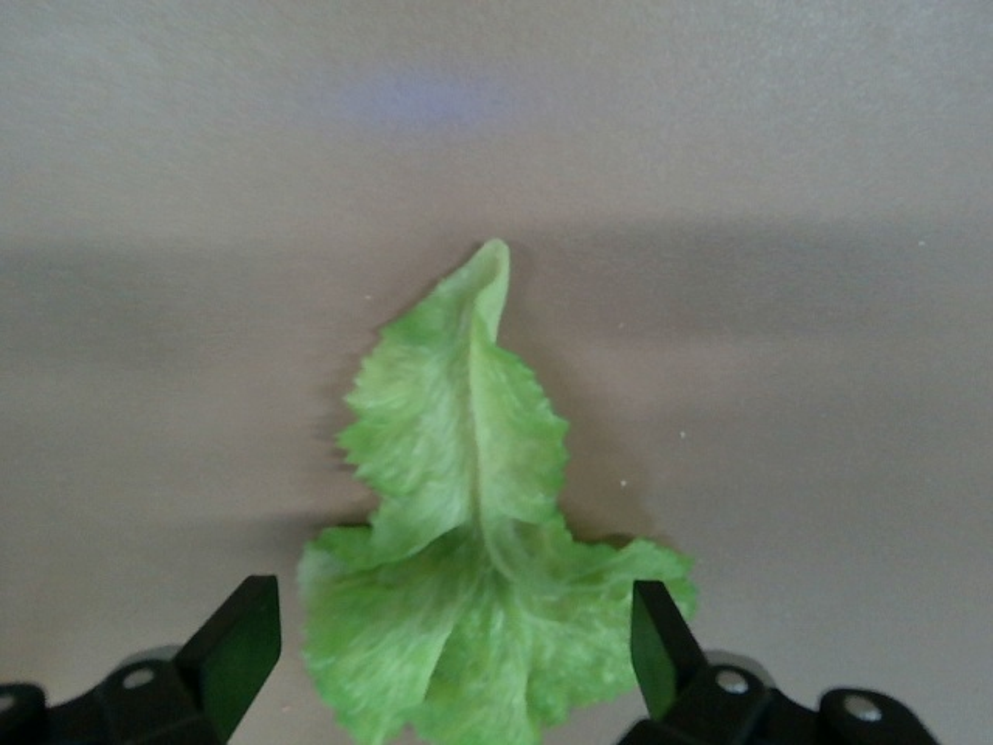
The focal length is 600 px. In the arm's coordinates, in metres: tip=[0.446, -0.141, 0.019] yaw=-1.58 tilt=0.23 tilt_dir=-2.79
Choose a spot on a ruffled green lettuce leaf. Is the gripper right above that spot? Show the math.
Ruffled green lettuce leaf: at (464, 544)
Going straight down, the gripper lands at: (458, 557)
Gap right in the image ~ 0.002 m
Gap up in the image ~ 0.004 m
Image right, in the arm's axes = (cos(yaw), sin(yaw)) = (cos(-1.58), sin(-1.58)) = (-0.009, -1.000)
Image up, in the arm's axes = (-sin(yaw), cos(yaw)) = (1.000, -0.009)
Move = gap right * image right + gap up * image up = 0.002 * (-0.009, -1.000) + 0.004 * (1.000, -0.009) = (0.004, -0.002) m
Target = tip + move = (0.446, -0.141) + (0.004, -0.002) = (0.450, -0.143) m
Length of the move = sqrt(0.004**2 + (-0.002)**2) = 0.004 m
Lined up (within 0.02 m)? 0.004 < 0.02, so yes
